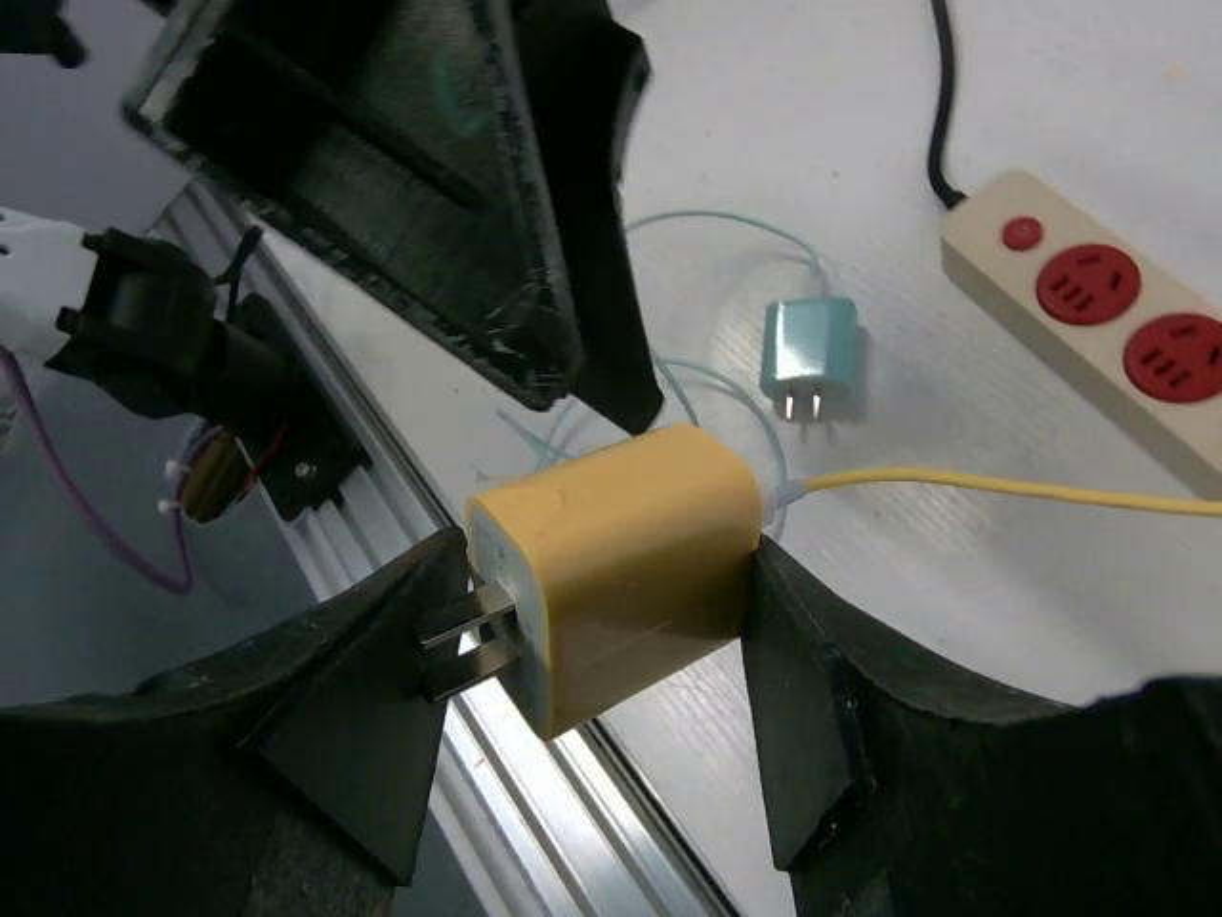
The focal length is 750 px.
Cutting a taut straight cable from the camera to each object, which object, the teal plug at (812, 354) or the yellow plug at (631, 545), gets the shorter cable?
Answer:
the yellow plug
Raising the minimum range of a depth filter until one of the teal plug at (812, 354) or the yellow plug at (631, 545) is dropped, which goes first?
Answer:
the yellow plug
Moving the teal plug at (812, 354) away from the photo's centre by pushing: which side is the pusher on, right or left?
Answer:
left
